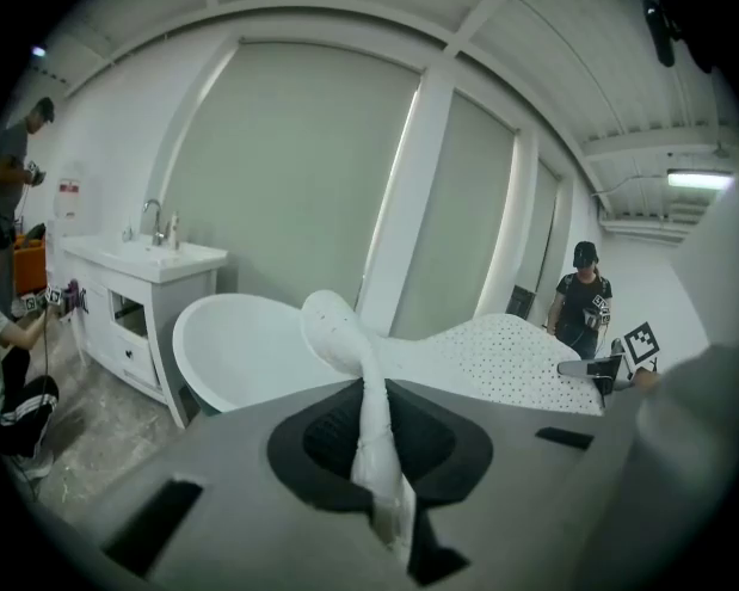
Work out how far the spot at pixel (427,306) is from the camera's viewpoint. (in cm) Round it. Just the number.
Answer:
133
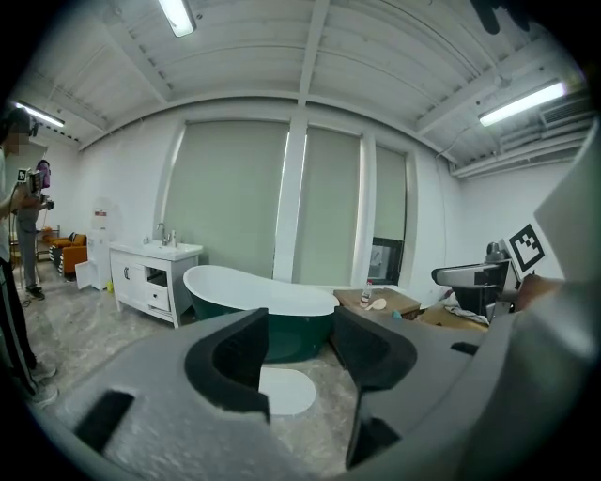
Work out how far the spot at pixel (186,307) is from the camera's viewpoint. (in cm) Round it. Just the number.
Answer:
114
